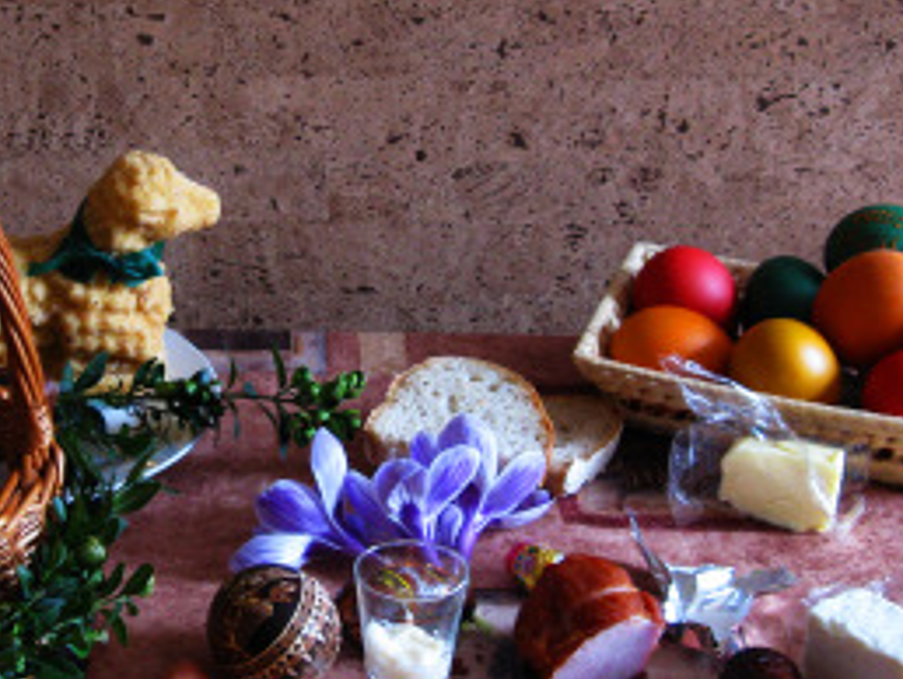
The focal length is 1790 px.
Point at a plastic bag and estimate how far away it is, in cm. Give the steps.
Position in the image: (757, 463)
Opposite edges: (677, 432), (862, 509)
Apparent size = √((862 - 677)² + (509 - 432)²) = 200 px
Real size ≈ 10.0 cm
Distance from the camera = focal length · real size / apparent size = 1790 · 10.0 / 200 = 89.5 cm
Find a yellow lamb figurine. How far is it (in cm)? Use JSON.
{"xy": [54, 278], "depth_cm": 89.3}
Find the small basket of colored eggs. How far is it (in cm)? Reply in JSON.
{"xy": [838, 341], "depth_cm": 93.5}
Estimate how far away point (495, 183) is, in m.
1.242
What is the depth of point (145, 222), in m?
0.877
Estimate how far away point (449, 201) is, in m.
1.249
